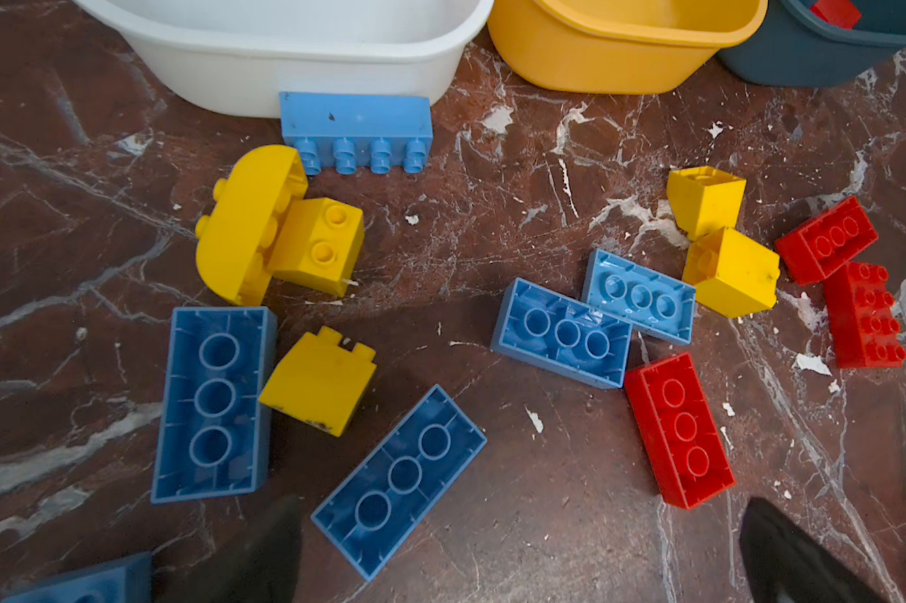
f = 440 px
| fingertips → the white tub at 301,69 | 17.5cm. |
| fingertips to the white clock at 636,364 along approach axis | Not found. |
